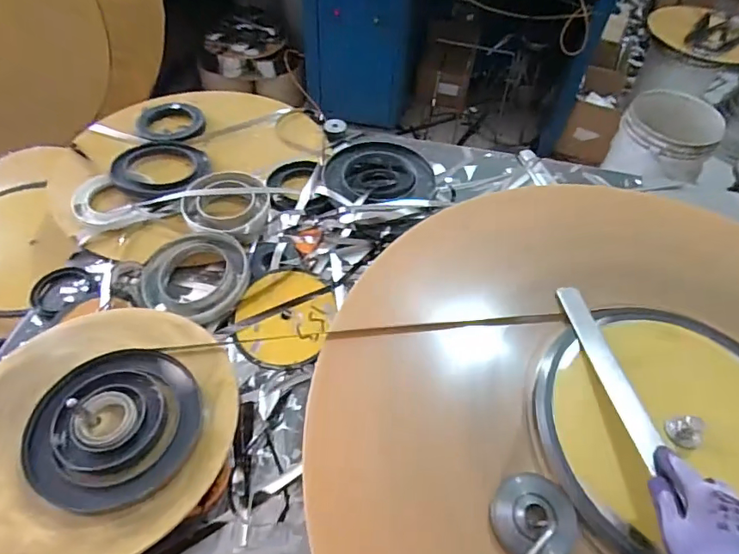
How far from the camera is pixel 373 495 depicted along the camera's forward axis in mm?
501

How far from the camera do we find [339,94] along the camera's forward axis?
6.796 ft

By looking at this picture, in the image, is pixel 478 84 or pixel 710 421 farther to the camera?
pixel 478 84

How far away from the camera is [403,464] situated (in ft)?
1.71

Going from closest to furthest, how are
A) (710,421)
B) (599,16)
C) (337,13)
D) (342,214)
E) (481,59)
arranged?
(710,421)
(342,214)
(599,16)
(337,13)
(481,59)

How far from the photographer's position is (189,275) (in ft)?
2.39

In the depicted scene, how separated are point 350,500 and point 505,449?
0.568 ft

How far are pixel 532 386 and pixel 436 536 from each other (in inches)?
7.74

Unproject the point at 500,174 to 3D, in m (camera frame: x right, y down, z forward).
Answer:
(0.243, -0.191, 0.898)

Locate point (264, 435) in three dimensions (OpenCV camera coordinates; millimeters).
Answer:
(-124, 188, 581)

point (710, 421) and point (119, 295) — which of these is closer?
point (710, 421)

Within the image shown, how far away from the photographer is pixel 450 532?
1.578ft

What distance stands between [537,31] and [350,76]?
2.535 ft

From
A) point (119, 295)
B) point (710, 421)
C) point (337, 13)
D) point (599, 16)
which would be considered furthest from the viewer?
point (337, 13)

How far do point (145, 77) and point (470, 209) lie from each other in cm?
161.2

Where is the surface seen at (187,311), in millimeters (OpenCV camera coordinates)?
(-251, 48, 679)

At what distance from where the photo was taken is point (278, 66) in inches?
82.90

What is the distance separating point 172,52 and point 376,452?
2.14 meters

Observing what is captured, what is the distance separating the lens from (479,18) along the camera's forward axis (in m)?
2.00

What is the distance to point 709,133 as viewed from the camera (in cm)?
165.2

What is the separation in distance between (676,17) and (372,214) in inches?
81.93

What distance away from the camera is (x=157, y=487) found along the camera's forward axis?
503 millimetres

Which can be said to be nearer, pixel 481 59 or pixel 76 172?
pixel 76 172
